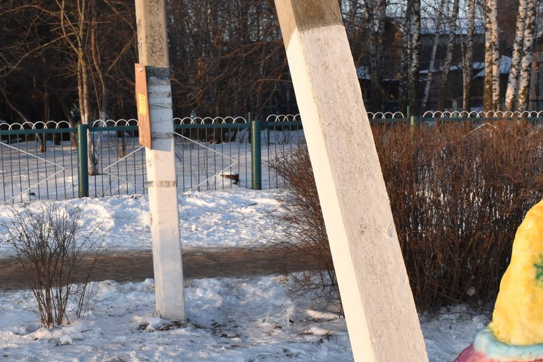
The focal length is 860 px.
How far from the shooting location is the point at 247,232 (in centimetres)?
1118

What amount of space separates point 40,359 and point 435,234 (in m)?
3.05

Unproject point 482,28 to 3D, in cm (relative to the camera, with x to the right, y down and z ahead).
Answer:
(834, -607, 3675)

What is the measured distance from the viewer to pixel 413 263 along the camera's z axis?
6650 mm

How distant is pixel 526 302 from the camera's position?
4.49 m

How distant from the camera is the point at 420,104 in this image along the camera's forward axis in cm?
3079

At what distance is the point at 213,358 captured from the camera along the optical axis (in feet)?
18.7

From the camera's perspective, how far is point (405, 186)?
262 inches

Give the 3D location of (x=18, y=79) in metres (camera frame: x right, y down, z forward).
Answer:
(-7.67, -3.12, 25.60)

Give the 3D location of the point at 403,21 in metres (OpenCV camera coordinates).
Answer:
(3.76, -4.61, 26.20)

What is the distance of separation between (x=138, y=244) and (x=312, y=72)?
25.4 ft

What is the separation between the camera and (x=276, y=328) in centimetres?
649

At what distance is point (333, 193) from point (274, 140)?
55.9 feet

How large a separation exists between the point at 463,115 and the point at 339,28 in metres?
12.4

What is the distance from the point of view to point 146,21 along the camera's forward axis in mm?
6249

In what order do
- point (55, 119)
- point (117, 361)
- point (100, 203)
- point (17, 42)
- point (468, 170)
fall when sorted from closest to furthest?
point (117, 361), point (468, 170), point (100, 203), point (17, 42), point (55, 119)

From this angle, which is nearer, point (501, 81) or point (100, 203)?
point (100, 203)

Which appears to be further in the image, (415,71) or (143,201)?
(415,71)

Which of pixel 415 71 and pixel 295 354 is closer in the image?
pixel 295 354

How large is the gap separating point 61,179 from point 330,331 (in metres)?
12.6

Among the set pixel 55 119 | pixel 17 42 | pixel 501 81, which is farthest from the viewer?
pixel 501 81

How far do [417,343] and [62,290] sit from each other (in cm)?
462

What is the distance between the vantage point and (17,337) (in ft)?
19.8
